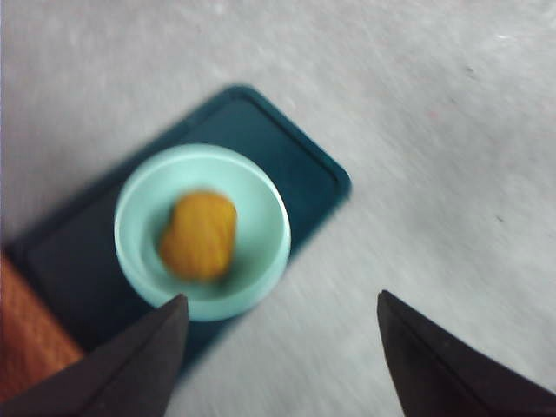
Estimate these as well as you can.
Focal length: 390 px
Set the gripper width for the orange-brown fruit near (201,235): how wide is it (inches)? approximately 2.2 inches
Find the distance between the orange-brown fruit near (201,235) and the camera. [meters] approximately 0.296 meters
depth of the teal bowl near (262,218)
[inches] approximately 12.5 inches
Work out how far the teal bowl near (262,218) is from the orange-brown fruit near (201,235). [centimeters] approximately 5.1 centimeters
